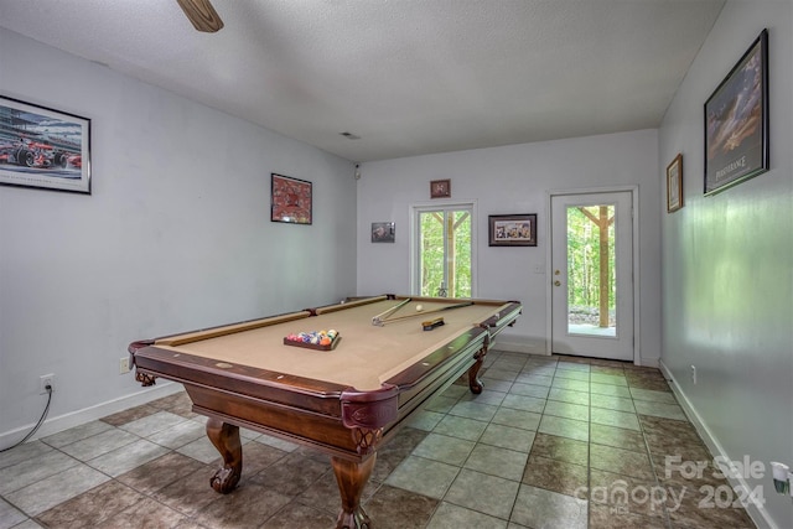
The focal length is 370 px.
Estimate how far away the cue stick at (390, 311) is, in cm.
262.3
